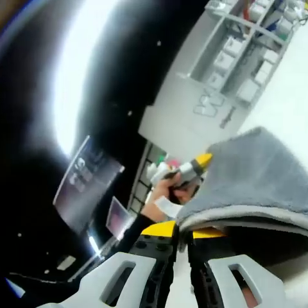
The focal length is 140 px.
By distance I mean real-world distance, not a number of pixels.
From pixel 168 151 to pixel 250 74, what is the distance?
2.925m

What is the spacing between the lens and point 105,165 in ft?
2.507

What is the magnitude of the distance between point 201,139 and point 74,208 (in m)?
3.117

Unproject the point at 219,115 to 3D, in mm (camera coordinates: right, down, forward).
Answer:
(1466, -904, 2799)

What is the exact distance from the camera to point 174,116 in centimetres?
346.8

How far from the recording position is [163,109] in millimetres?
3553

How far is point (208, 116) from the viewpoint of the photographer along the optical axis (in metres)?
2.959

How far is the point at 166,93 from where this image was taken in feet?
10.954

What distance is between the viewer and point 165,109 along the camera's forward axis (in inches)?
138.78

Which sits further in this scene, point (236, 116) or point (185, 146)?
point (185, 146)

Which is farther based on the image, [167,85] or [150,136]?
[150,136]

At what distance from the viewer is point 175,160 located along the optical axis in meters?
3.881

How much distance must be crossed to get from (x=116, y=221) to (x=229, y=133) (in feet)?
9.743

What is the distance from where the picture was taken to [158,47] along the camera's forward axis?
252.2 cm

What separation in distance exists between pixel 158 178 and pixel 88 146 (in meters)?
0.654

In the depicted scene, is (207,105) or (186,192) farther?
(207,105)

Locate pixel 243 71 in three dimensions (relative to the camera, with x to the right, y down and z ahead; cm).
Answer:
(168.2, -171.0, 192.2)
